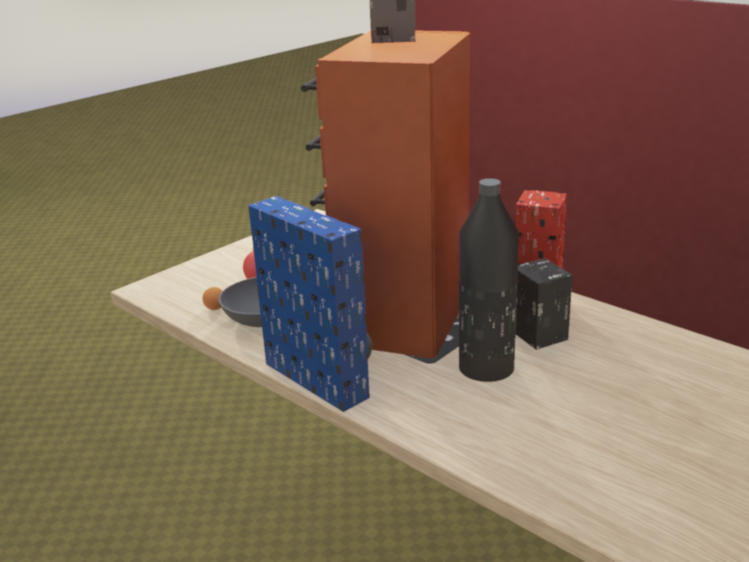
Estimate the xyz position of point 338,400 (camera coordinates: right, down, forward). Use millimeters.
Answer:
(-54, 177, 1291)

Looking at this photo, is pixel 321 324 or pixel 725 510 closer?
pixel 725 510

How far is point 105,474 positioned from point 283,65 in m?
4.848

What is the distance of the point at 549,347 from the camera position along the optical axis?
4.708 feet

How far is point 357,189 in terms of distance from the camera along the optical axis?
1.329m

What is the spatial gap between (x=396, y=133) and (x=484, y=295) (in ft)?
0.887

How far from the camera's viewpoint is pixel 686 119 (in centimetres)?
168.9

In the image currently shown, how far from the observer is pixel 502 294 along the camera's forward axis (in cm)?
128.7

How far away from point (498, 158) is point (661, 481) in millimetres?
1070

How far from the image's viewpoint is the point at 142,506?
84.13 inches

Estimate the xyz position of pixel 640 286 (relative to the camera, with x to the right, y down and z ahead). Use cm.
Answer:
(57.8, 1.1, 189.1)

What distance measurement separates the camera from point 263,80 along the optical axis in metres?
6.192

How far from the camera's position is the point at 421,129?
125.4 cm

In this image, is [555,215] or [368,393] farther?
[555,215]

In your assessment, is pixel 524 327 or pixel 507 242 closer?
pixel 507 242

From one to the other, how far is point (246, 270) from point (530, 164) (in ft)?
2.368

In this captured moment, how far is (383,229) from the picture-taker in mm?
1344

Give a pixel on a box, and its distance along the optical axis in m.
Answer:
(311, 300), 1.255 m
